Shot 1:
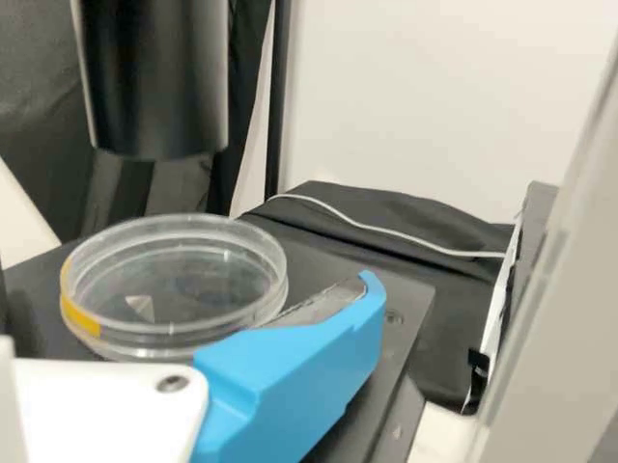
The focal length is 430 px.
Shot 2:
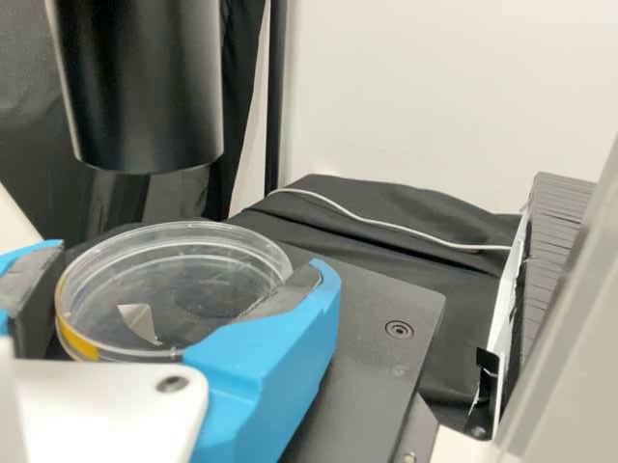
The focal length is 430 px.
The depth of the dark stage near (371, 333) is 7in.
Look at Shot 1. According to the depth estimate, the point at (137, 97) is 5in from the camera.
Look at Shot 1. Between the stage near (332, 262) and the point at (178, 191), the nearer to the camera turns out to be the stage near (332, 262).
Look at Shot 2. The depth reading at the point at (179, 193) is 45in.
